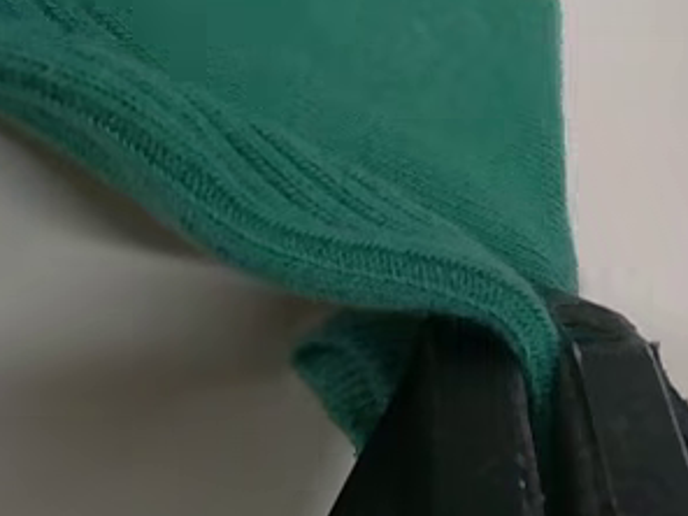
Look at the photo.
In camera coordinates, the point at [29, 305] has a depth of 95 mm.
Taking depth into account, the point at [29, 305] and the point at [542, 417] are 53 mm apart.
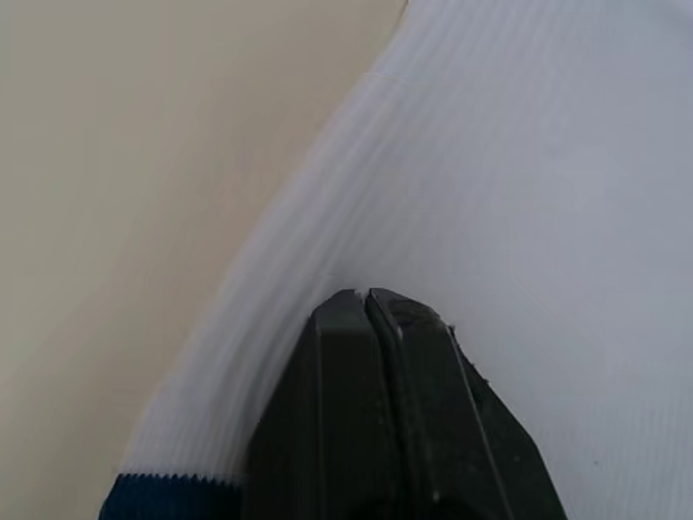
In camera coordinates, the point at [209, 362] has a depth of 78 mm.
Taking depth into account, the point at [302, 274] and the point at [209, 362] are 19 mm apart.
